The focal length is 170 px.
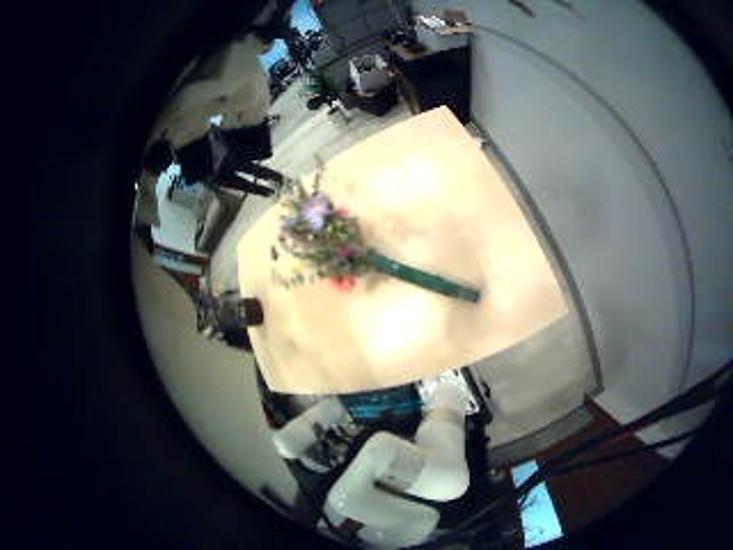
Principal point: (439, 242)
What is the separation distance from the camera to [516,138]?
92.0 centimetres

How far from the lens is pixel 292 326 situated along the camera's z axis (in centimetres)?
43.2

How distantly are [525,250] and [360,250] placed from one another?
0.397 meters

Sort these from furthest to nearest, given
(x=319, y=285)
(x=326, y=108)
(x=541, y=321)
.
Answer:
1. (x=326, y=108)
2. (x=319, y=285)
3. (x=541, y=321)

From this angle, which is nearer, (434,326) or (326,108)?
(434,326)

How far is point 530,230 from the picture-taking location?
417 mm

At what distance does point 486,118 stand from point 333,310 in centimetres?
149.0

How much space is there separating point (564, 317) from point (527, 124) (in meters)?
1.244

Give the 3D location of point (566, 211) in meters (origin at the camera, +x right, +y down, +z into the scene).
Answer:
(0.695, -0.166, 0.801)

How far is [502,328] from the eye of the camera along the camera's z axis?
14.79 inches

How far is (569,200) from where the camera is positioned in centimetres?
74.7

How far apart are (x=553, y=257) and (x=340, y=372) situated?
133.4 centimetres

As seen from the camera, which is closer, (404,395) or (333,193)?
(404,395)

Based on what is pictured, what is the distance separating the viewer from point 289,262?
44.8 cm

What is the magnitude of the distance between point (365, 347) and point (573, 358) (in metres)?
1.395

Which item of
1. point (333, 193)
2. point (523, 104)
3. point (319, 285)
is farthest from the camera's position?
point (523, 104)

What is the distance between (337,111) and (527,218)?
2.182m

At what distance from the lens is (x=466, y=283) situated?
1.341ft

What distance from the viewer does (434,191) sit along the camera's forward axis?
0.466 meters

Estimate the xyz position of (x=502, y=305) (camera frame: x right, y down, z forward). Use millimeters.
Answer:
(152, 154, 387)

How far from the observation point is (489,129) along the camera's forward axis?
45.80 inches

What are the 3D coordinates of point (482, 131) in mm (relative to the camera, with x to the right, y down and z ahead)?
(359, -944, 1289)

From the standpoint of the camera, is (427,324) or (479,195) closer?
(427,324)
